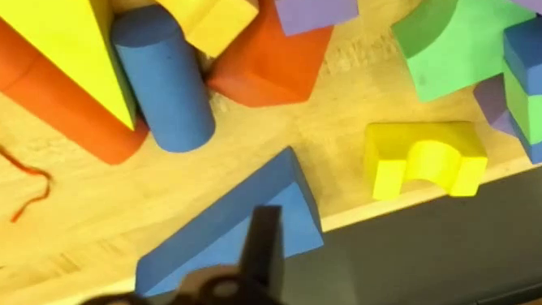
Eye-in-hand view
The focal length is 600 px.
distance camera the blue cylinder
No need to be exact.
Looks like 31 cm.
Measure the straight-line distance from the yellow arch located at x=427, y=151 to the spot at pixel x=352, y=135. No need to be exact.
Straight line: 5 cm.
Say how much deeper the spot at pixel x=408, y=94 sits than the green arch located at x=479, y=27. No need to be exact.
The gap is 7 cm.
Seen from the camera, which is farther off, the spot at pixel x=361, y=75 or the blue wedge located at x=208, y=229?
I think the blue wedge located at x=208, y=229.
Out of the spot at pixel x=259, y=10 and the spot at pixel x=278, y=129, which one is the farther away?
The spot at pixel x=278, y=129 sits farther back.
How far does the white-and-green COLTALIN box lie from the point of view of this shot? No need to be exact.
I don't see any white-and-green COLTALIN box in this image.
